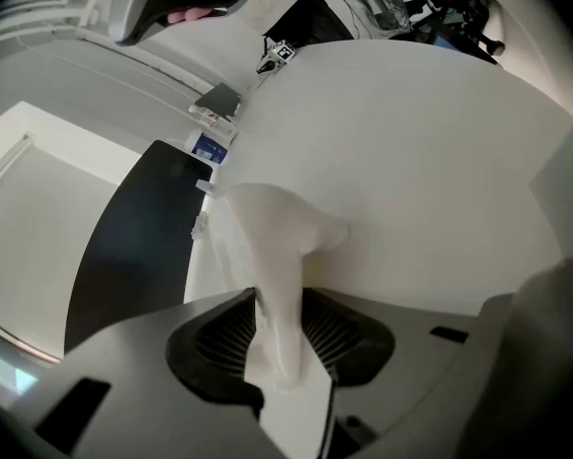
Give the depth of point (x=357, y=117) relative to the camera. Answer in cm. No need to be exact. 14
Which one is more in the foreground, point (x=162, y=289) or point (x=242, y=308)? point (x=242, y=308)
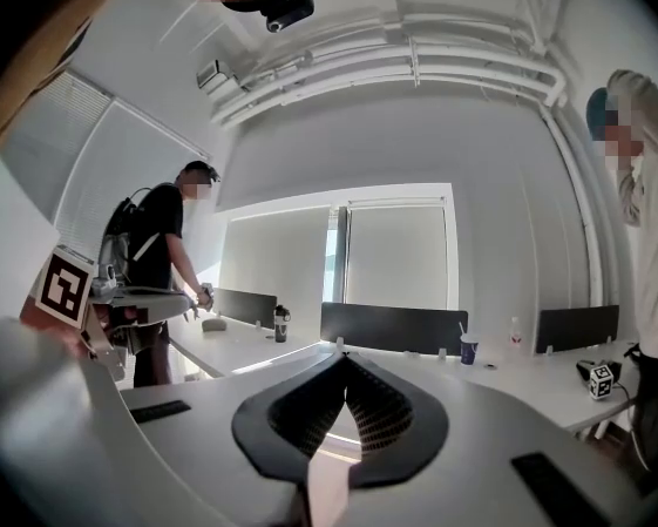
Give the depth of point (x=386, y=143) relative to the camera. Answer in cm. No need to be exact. 112
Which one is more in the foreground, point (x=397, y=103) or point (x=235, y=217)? point (x=397, y=103)
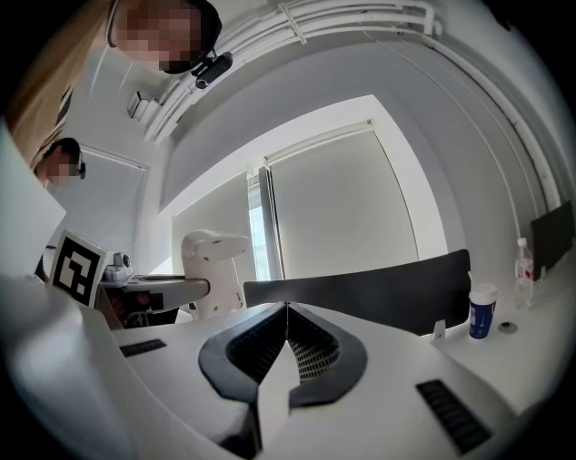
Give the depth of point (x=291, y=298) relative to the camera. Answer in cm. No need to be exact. 44
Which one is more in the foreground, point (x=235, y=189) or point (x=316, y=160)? point (x=316, y=160)
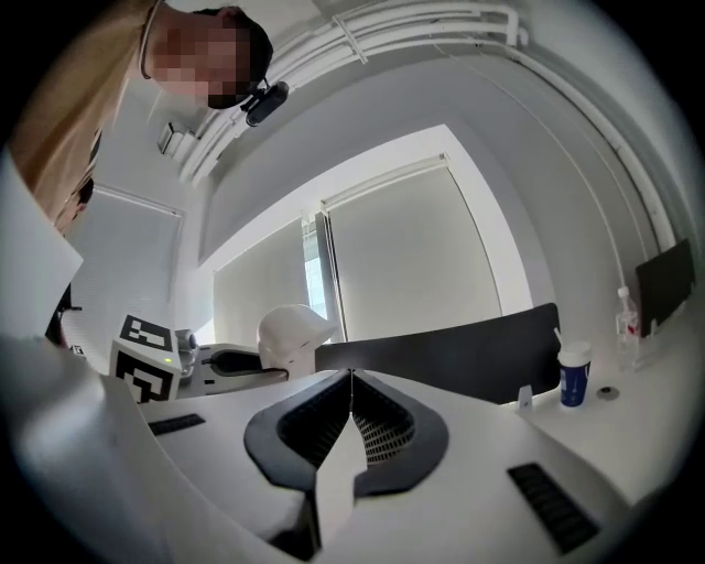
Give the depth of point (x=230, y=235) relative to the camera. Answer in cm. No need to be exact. 102
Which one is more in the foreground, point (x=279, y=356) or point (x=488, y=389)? point (x=279, y=356)
